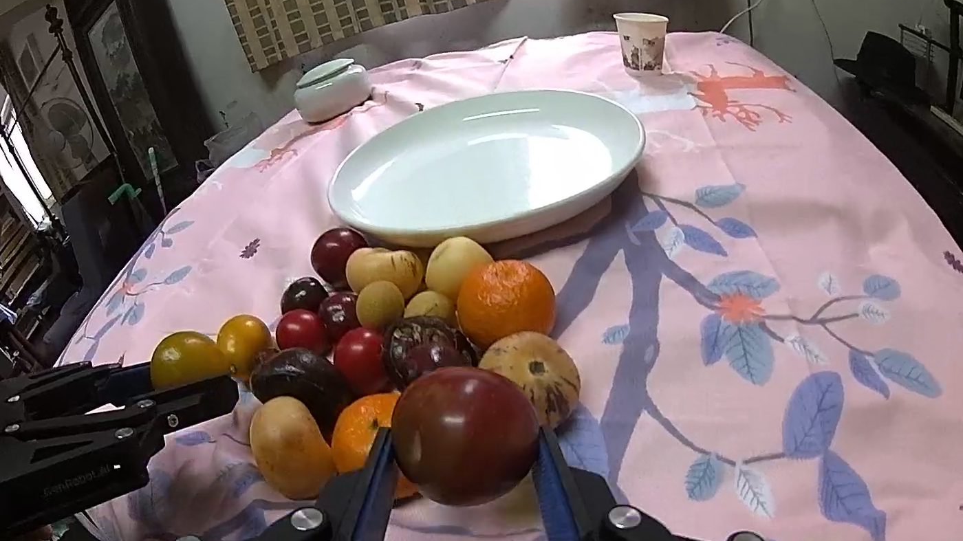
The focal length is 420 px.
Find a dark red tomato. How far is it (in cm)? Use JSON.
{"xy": [466, 434], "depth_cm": 10.2}
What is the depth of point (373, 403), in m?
0.17
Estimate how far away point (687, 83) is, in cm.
38.9
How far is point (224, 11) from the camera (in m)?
1.06
